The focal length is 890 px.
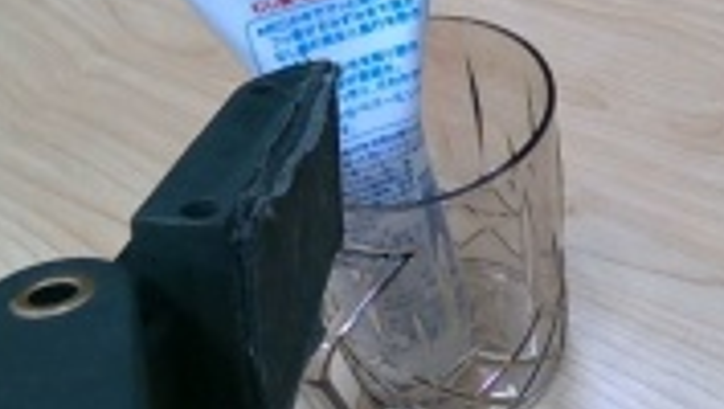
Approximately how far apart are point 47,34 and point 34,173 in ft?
0.379

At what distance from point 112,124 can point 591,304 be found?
236 millimetres

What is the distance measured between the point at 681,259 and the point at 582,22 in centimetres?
15.1

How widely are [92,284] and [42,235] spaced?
32.0cm

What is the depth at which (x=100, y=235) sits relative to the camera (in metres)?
0.368

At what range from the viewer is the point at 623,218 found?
1.034 ft

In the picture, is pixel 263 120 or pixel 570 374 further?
pixel 570 374

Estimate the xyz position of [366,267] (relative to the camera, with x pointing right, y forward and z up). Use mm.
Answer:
(2, 212, -14)

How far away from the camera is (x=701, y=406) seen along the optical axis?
25.8cm

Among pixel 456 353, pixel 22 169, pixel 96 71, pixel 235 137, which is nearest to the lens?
pixel 235 137

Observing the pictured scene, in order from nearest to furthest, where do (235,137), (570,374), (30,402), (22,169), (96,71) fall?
(30,402) < (235,137) < (570,374) < (22,169) < (96,71)

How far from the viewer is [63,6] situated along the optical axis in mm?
508

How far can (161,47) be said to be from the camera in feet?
1.505

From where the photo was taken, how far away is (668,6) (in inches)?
15.72

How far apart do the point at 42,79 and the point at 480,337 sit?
302 mm

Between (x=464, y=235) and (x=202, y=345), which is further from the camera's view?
(x=464, y=235)

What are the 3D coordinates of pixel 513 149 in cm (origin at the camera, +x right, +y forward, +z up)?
(4.6, 26.3, 1.6)

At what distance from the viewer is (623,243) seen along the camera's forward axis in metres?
0.307

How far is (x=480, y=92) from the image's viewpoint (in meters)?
0.259

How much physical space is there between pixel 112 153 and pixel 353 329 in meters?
0.207

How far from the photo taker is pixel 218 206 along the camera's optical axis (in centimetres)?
7.5

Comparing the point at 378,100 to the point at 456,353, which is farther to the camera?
the point at 456,353

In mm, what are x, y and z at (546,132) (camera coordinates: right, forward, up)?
(44, 208, 17)
